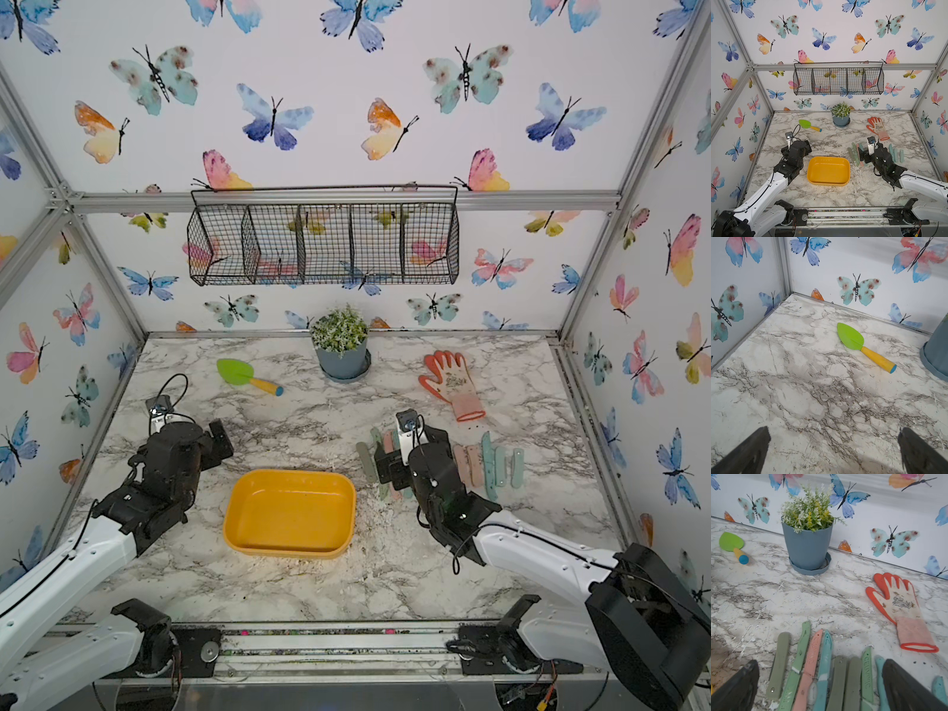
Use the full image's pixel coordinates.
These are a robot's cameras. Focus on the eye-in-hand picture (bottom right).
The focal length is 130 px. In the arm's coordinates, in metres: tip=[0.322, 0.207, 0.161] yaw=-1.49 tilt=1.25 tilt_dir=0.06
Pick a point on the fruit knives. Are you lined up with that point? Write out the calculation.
Fruit knives: at (823, 658)
Spot straight below the gripper: (809, 702)
Error right in the picture: about 0.021 m
Error up in the picture: about 0.059 m
Picture right, in the arm's axes = (cos(yaw), sin(yaw)) = (cos(-1.49), sin(-1.49)) = (0.081, -0.997)
Picture up, in the arm's axes = (-sin(yaw), cos(yaw)) = (0.997, 0.081)
Move = error right * picture right + error up * picture up = 0.021 * (0.081, -0.997) + 0.059 * (0.997, 0.081) = (0.061, -0.016) m
New position = tip + move = (0.322, 0.207) + (0.061, -0.016) = (0.383, 0.191) m
Distance to move = sqrt(0.061^2 + (-0.016)^2) = 0.063 m
Lined up (within 0.02 m)? 0.063 >= 0.02, so no
